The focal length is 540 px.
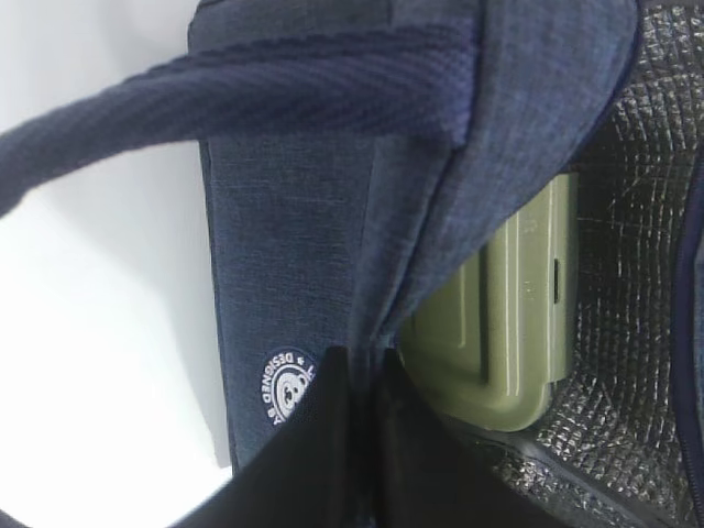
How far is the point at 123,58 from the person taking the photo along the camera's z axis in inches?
8.65

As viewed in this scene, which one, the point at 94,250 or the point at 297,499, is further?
the point at 94,250

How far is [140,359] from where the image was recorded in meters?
0.24

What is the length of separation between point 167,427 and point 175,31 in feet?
0.58

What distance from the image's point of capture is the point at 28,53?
0.20 meters

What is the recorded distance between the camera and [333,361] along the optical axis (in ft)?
0.36

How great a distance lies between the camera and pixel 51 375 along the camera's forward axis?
0.22m

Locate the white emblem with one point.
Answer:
(288, 386)

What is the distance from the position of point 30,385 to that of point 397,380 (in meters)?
0.18

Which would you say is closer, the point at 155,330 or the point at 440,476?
the point at 440,476

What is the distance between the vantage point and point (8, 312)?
0.21 metres

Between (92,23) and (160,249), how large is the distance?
3.66 inches

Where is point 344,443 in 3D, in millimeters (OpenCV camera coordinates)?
(-1, 30, 81)

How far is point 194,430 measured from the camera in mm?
260

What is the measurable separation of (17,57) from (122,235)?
75mm

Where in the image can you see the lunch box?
[502, 320]

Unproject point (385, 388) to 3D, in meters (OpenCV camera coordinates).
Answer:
(0.006, 0.026, 0.097)

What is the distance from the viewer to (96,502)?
0.786 feet
